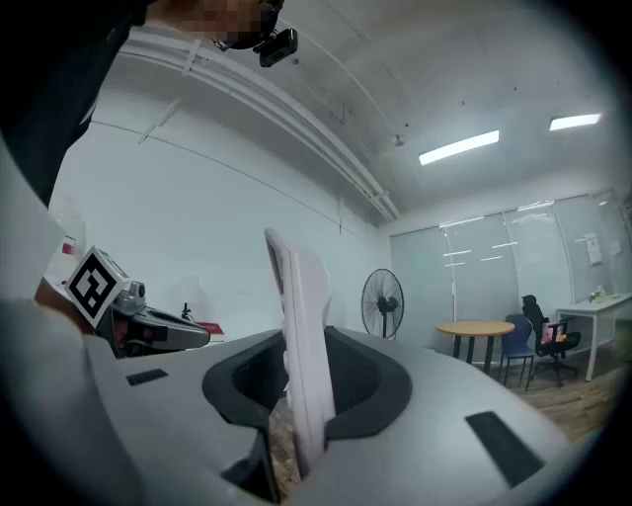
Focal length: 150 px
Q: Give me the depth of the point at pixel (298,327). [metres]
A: The z-distance from the camera to the point at pixel (298,327) is 0.08 m.
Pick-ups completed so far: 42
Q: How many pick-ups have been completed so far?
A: 42 pick-ups
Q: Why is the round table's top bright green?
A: The round table's top isn't green; it's a light wood colour.
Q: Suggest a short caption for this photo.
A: Wide-angle gripper view of a white-walled office
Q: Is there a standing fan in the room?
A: Yes, there is.
